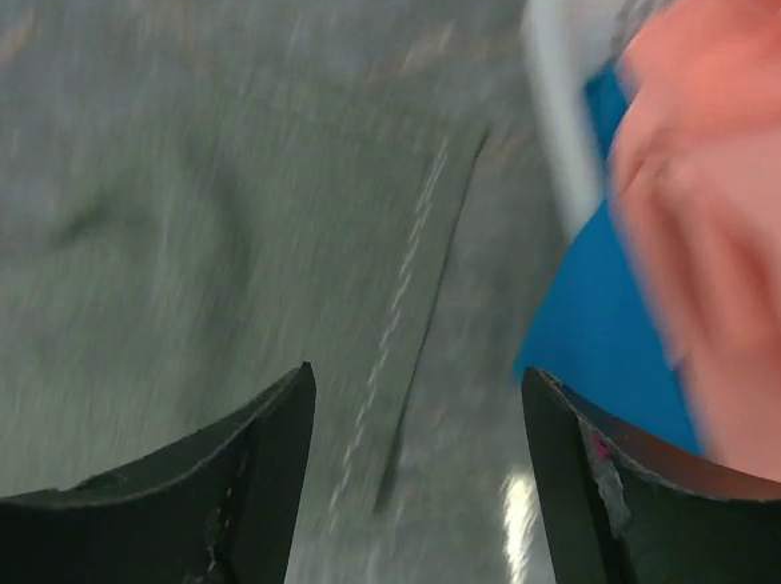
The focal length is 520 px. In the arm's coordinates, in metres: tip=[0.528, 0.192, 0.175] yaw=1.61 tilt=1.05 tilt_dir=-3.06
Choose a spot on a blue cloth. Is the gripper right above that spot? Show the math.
Blue cloth: pixel (592, 334)
Going straight down, the gripper lands at: (438, 392)
Error right in the image ~ 0.060 m
Error up in the image ~ 0.018 m
Image right, in the arm's axes = (cos(yaw), sin(yaw)) = (cos(1.61), sin(1.61)) = (-0.039, 0.999)
Image up, in the arm's axes = (-sin(yaw), cos(yaw)) = (-0.999, -0.039)
Move = error right * image right + error up * image up = 0.060 * (-0.039, 0.999) + 0.018 * (-0.999, -0.039) = (-0.020, 0.059) m
Goal = tip + move = (0.528, 0.192) + (-0.020, 0.059) = (0.508, 0.251) m
Length of the move = sqrt((-0.020)**2 + 0.059**2) = 0.062 m
Lined up (within 0.02 m)? 0.062 >= 0.02, so no
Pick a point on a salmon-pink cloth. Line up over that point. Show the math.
Salmon-pink cloth: pixel (734, 152)
Going straight down, the gripper lands at: (438, 392)
Error right in the image ~ 0.128 m
Error up in the image ~ 0.095 m
Image right, in the arm's axes = (cos(yaw), sin(yaw)) = (cos(1.61), sin(1.61)) = (-0.039, 0.999)
Image up, in the arm's axes = (-sin(yaw), cos(yaw)) = (-0.999, -0.039)
Move = error right * image right + error up * image up = 0.128 * (-0.039, 0.999) + 0.095 * (-0.999, -0.039) = (-0.100, 0.124) m
Goal = tip + move = (0.528, 0.192) + (-0.100, 0.124) = (0.428, 0.316) m
Length of the move = sqrt((-0.100)**2 + 0.124**2) = 0.159 m
Lined up already (within 0.02 m)? 0.159 >= 0.02, so no
